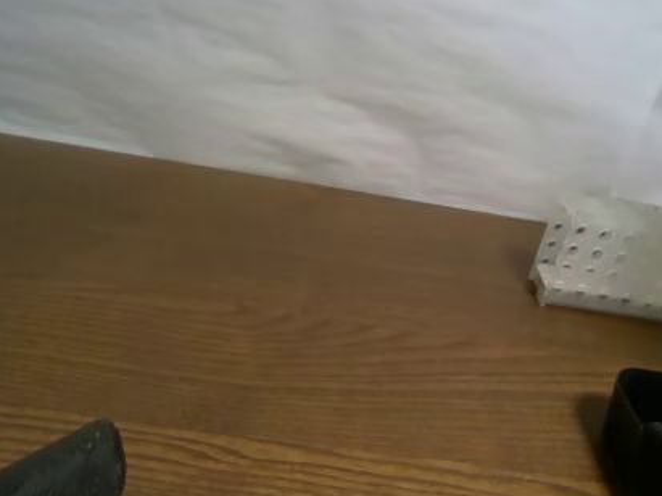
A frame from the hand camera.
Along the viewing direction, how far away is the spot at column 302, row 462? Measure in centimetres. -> About 29.7 cm.
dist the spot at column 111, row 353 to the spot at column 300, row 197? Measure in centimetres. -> About 30.0 cm.
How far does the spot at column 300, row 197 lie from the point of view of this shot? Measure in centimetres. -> About 60.4 cm.
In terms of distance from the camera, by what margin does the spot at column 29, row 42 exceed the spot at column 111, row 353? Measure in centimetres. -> About 23.9 cm.
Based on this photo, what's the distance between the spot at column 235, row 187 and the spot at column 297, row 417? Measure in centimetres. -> About 34.0 cm.
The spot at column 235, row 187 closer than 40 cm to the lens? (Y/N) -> N.
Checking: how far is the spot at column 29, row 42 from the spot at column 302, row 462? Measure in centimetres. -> About 55.1 cm.
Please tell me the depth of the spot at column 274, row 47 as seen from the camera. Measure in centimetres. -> About 56.8 cm.
